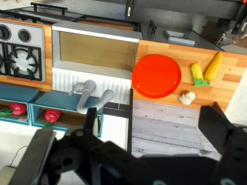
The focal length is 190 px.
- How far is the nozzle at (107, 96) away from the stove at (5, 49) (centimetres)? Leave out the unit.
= 43.4
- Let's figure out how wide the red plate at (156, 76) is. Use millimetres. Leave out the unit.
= 179
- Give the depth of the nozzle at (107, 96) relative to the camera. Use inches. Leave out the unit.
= 28.1
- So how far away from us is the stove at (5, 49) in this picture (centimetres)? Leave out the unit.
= 72.8
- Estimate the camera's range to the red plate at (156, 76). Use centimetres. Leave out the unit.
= 71.0
